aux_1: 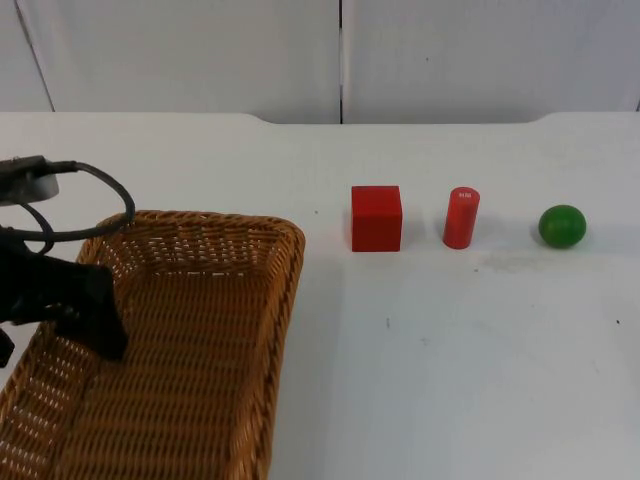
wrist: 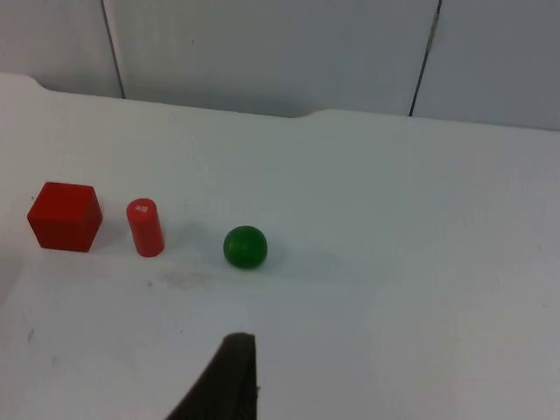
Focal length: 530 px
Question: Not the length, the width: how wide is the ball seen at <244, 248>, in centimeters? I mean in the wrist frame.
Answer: The ball seen at <244, 248>: about 4.4 cm.

